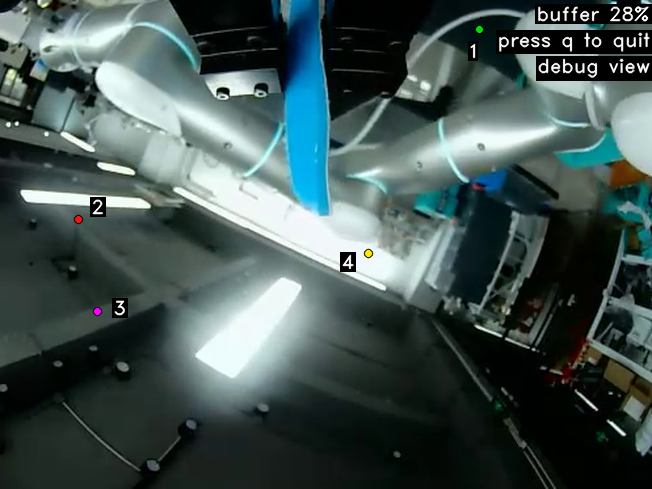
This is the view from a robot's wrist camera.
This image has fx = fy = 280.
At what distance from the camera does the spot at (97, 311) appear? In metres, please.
1.65 m
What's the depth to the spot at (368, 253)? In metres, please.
5.42 m
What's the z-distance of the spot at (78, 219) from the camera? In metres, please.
2.79 m
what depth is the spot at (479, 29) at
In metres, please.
0.47 m
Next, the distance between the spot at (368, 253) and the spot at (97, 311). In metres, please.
4.63 m
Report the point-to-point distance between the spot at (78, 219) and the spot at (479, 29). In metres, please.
4.59 m
